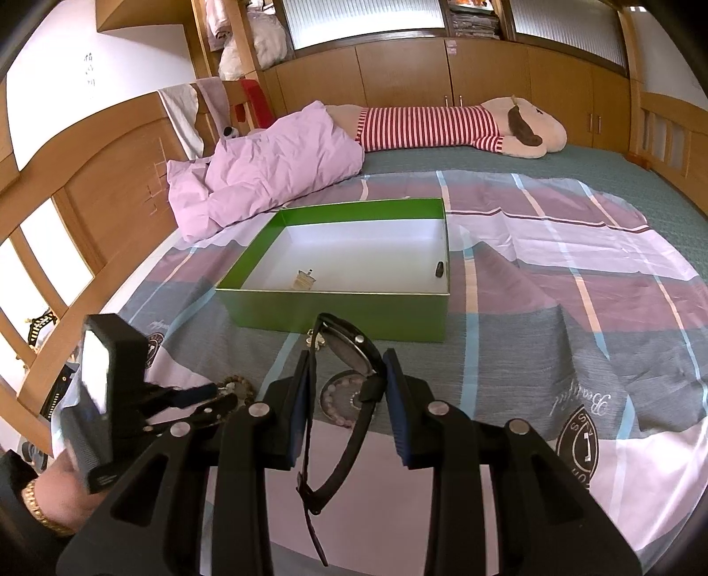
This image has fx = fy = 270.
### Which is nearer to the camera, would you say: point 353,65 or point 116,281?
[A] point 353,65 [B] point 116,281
B

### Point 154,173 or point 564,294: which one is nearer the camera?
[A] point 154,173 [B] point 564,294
B

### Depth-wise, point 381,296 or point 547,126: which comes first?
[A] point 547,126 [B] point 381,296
B

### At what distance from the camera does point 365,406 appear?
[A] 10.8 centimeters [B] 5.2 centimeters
A

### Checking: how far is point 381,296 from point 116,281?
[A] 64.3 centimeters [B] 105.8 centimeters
A

